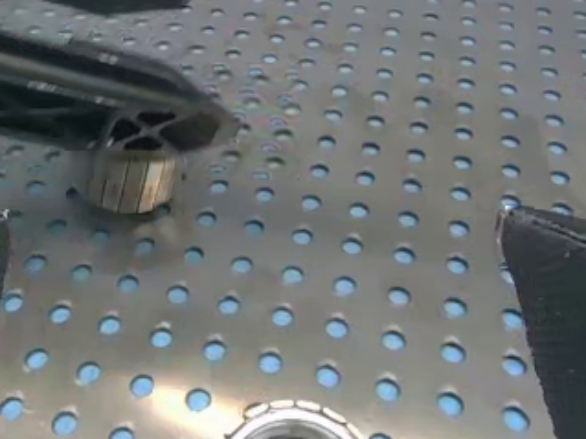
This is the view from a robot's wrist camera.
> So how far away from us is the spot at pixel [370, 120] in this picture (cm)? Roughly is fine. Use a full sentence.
Seen from the camera, the spot at pixel [370, 120] lies at a depth of 29 centimeters.
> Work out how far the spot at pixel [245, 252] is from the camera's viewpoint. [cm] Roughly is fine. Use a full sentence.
From the viewpoint of this photo, the spot at pixel [245, 252] is 24 centimeters away.
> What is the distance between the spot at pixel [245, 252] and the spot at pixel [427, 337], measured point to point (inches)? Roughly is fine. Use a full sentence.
The real-world distance between the spot at pixel [245, 252] and the spot at pixel [427, 337] is approximately 2 inches.
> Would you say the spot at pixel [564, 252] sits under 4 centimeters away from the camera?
No
